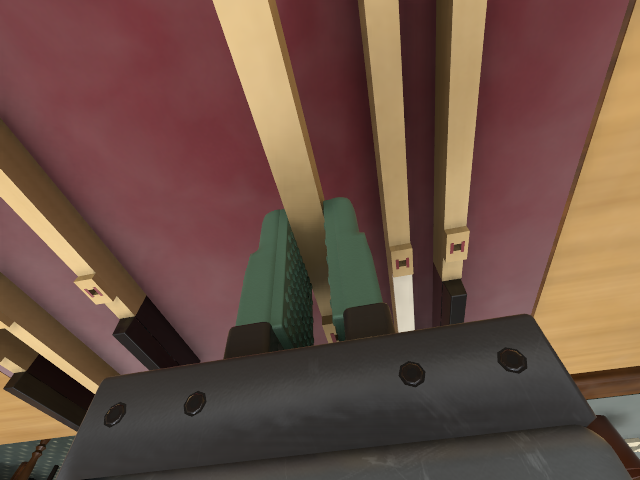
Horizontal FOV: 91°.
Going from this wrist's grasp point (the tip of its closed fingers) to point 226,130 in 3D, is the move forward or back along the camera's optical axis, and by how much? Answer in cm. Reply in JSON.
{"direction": "forward", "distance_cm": 3.5}

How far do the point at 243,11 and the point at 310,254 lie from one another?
3.09 inches

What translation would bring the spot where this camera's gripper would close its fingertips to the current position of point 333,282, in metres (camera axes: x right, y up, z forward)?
(0.005, -0.012, -0.043)

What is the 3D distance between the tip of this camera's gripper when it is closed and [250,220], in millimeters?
84

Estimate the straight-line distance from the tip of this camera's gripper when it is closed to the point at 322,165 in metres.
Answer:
0.064

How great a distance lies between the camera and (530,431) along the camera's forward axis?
4.9 cm

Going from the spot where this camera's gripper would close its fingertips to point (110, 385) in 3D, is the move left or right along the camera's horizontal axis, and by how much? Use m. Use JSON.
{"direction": "left", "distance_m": 0.046}

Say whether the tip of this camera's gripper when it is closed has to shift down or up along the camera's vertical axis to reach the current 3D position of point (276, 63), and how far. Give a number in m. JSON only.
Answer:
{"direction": "up", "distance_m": 0.046}

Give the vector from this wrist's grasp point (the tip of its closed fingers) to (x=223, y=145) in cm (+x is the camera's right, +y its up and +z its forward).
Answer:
(-5.1, 5.1, 4.0)

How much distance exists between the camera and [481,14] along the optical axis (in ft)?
0.399

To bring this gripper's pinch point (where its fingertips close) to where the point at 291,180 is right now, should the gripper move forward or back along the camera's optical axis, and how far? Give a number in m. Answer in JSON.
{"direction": "back", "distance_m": 0.028}

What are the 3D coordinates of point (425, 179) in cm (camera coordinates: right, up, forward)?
(6.2, 3.6, 18.7)

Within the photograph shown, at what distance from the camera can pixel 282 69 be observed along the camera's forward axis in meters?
0.084

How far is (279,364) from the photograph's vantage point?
6.6 centimetres

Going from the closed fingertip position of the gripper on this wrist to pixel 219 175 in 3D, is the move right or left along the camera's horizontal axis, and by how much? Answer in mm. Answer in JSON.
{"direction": "left", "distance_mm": 57}

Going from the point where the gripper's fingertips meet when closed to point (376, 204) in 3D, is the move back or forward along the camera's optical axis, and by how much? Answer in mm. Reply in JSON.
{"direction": "forward", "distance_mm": 66}

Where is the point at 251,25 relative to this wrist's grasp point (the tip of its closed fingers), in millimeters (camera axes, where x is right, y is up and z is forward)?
(-15, 52, -54)

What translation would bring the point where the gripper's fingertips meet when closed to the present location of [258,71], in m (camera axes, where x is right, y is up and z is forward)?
(-0.015, 0.044, -0.048)
